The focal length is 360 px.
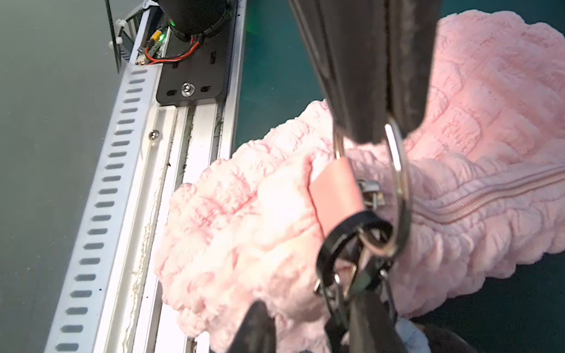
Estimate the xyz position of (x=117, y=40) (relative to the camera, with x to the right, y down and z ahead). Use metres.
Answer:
(-0.193, -0.151, 0.416)

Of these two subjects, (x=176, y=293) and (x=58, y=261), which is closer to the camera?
(x=176, y=293)

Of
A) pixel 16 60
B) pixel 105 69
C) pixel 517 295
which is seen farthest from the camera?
pixel 16 60

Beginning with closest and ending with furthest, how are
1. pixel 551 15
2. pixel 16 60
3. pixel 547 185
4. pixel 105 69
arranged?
pixel 547 185, pixel 551 15, pixel 105 69, pixel 16 60

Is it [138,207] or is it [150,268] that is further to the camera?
[138,207]

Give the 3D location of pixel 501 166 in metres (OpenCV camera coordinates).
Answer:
(0.110, -0.005, 0.177)

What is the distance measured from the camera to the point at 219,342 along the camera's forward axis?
0.582 ft

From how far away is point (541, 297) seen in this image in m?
0.237

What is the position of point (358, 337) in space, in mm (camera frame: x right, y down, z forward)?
(18, 33, 87)

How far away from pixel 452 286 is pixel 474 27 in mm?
142

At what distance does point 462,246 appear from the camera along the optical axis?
168 mm

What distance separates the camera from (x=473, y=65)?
197 millimetres

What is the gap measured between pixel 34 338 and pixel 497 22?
1.298ft

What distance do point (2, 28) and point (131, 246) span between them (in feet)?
1.246

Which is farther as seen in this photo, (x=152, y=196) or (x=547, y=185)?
(x=152, y=196)

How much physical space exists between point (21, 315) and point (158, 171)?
5.71 inches

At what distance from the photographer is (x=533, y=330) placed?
0.233 meters

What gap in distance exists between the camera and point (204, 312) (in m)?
0.176

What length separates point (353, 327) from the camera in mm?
92

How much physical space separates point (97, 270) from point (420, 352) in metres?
0.268

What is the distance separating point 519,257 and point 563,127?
0.222ft

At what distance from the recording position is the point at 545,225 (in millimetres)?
177

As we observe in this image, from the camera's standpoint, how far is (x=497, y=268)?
187 mm
